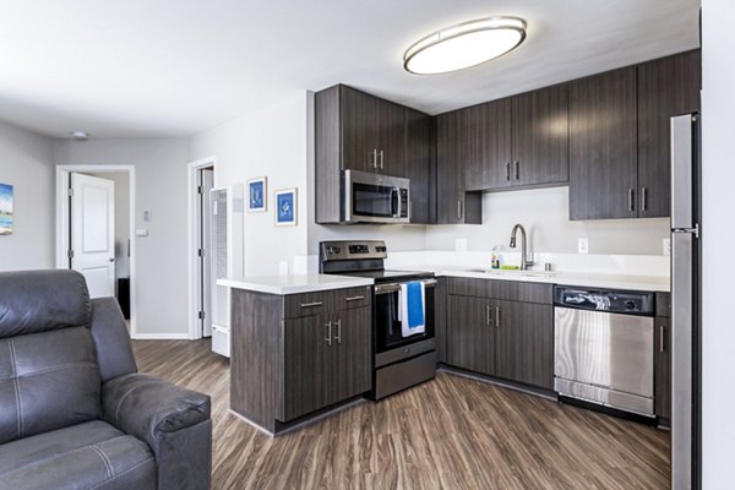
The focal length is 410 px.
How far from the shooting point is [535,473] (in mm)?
2066

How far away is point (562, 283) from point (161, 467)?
2.61 meters

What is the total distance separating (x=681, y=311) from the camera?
162cm

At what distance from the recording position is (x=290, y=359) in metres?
2.45

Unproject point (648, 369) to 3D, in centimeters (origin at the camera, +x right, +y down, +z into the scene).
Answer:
(175, 78, 257)

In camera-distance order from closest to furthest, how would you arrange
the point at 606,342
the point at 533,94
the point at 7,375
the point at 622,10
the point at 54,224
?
the point at 7,375 < the point at 622,10 < the point at 606,342 < the point at 533,94 < the point at 54,224

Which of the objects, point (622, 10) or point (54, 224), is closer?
point (622, 10)

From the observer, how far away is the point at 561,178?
10.6 feet

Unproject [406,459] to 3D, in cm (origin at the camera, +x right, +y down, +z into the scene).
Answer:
(21, 114, 219)

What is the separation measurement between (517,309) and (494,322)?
227mm

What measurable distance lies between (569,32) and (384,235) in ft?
7.23

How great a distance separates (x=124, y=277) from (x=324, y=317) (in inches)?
209

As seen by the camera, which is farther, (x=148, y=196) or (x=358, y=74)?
(x=148, y=196)

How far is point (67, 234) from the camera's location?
4949mm

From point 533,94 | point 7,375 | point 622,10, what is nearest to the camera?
point 7,375

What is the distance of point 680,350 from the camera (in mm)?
1627

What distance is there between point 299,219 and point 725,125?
9.33 feet

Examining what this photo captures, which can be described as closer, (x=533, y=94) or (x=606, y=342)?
(x=606, y=342)

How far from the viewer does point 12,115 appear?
4027 millimetres

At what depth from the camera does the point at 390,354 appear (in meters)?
3.07

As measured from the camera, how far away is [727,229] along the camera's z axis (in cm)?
90

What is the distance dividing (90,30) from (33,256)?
11.0ft

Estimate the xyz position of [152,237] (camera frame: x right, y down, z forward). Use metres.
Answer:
(-2.60, -0.10, 4.97)
